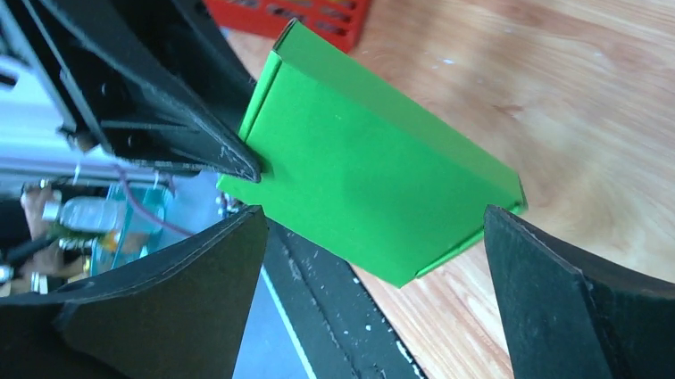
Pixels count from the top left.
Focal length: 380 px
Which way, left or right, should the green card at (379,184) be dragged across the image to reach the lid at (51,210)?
left
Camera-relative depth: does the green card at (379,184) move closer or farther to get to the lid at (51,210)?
farther
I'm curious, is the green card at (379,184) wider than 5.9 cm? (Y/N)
Y
